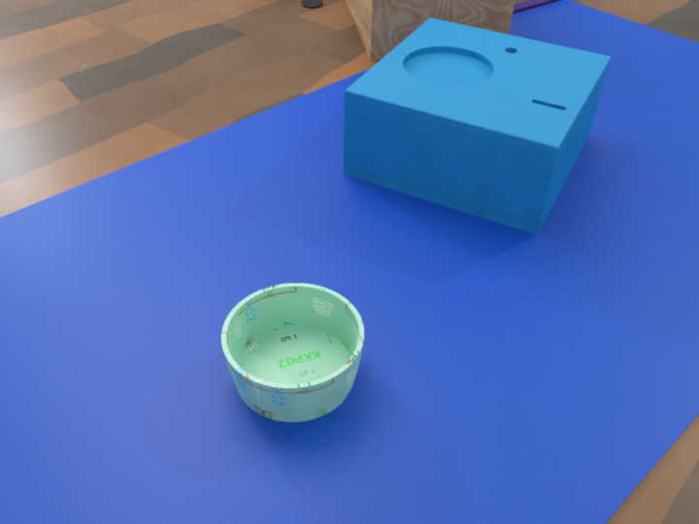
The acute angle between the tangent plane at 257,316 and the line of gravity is 7°.
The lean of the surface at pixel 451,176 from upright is 0°.
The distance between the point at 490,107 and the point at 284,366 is 18 cm.
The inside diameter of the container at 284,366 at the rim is 5 cm.
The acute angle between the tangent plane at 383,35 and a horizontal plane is 90°.
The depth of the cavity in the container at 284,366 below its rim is 2 cm.
